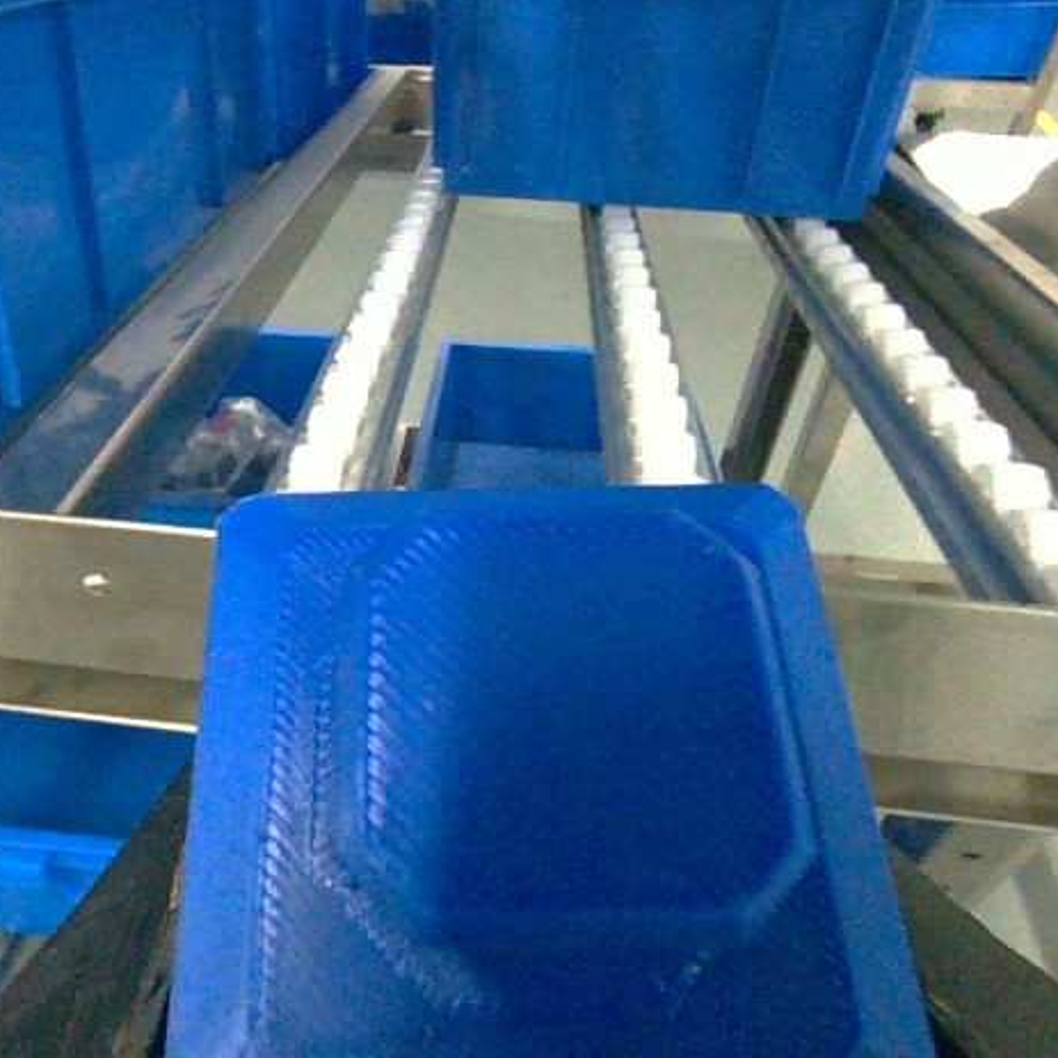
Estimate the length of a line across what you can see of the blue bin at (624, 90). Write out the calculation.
True size ≈ 31.5 cm
Edge pixels: (435, 90), (908, 90)
Size in the image = 908 − 435 = 473 px
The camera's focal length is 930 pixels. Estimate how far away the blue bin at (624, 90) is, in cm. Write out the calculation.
Distance = focal length × true size ÷ size in the image = 930 × 31.5 ÷ 473 = 61.9 cm
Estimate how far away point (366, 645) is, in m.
0.065
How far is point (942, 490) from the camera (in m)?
0.420
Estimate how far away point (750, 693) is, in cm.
6.3
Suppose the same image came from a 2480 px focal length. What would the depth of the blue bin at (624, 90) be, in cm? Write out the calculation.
Distance = focal length × true size ÷ size in the image = 2480 × 31.5 ÷ 473 = 165.2 cm
